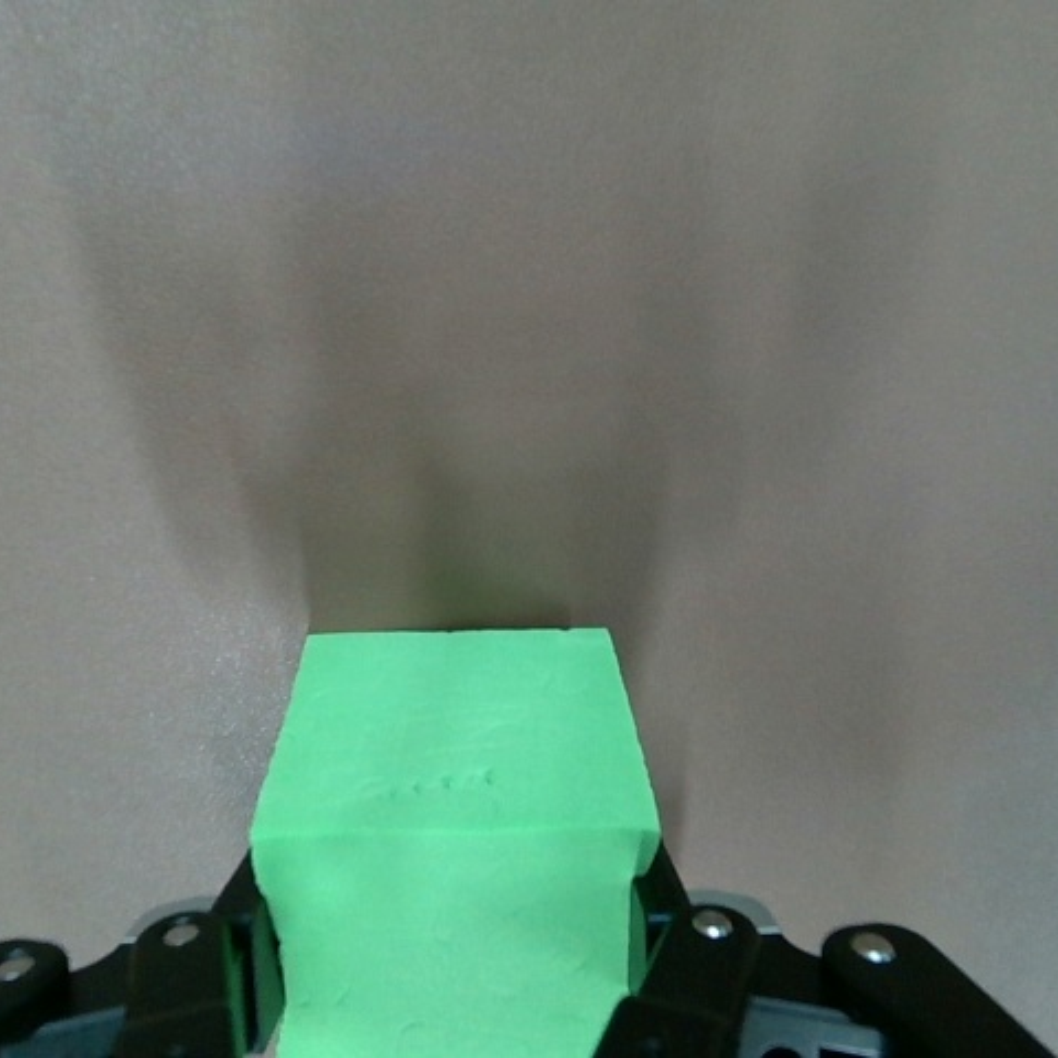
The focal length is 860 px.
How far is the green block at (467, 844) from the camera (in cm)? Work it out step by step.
Actual span: about 5.7 cm
Opposite edges: (252, 844), (657, 844)
Apparent span = 657 - 252 = 405 px
Distance = focal length * actual span / apparent span = 860 * 5.7 / 405 = 12.1 cm
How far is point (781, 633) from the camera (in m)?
0.186
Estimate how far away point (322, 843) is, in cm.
11.7
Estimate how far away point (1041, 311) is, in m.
0.165
